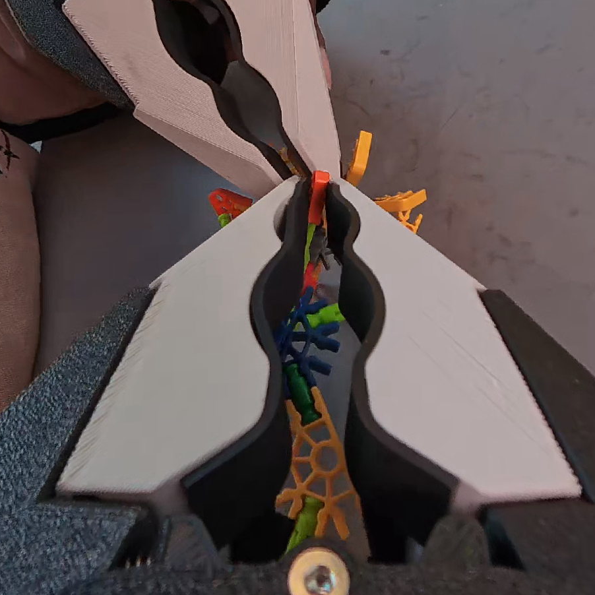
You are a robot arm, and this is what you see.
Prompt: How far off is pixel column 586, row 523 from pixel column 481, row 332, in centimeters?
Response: ~3.2 cm

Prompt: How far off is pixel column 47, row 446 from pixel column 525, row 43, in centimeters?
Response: ~20.6 cm

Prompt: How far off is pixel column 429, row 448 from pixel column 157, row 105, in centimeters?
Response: ~12.7 cm

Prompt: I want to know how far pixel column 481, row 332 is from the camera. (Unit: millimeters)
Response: The depth is 87 mm.

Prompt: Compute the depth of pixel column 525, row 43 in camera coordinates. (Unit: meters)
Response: 0.192 m or so.

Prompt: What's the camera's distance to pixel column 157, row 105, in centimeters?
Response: Pixel column 157, row 105 sits about 15.4 cm away.

